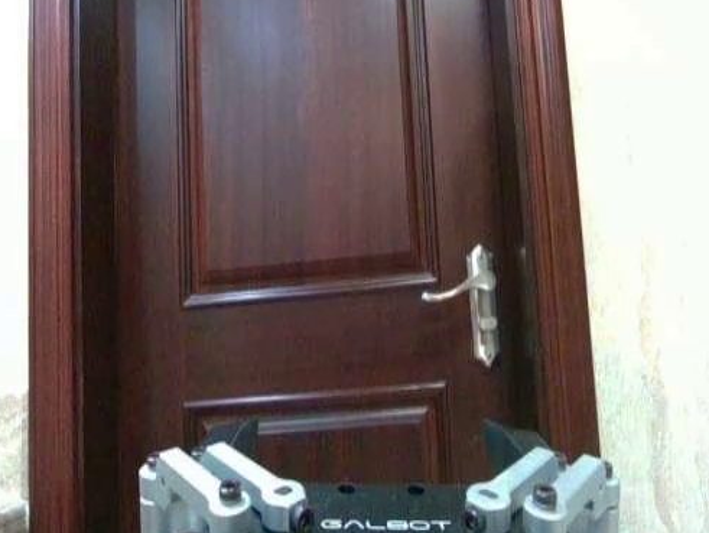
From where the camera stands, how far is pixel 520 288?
73.2 cm

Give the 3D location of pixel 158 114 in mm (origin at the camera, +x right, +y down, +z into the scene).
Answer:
(-352, -205, 845)

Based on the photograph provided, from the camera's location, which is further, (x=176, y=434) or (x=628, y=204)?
(x=176, y=434)

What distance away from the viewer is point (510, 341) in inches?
29.85

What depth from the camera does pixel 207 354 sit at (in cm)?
80.3

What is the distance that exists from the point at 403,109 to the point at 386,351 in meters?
0.313

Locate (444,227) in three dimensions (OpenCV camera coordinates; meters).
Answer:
(0.151, -0.050, 0.795)

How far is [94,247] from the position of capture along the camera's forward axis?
0.769 meters

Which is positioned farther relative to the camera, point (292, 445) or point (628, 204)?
point (292, 445)

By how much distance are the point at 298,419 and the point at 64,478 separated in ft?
1.166

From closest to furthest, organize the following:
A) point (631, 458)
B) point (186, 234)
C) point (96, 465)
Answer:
point (631, 458) < point (96, 465) < point (186, 234)

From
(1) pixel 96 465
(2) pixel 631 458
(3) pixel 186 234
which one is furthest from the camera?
(3) pixel 186 234

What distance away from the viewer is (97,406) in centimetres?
74.8

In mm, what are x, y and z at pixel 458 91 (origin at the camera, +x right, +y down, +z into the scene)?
(179, -225, 811)

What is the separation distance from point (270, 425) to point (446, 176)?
0.431 meters

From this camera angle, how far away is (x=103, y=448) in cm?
75.3

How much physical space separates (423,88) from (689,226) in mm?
428

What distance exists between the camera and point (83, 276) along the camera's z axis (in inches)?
29.05

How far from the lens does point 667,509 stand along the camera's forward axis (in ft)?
2.114

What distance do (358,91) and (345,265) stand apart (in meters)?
0.229

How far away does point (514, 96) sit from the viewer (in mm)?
726

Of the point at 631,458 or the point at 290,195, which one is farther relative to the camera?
the point at 290,195

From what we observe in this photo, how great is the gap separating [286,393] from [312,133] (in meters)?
0.338
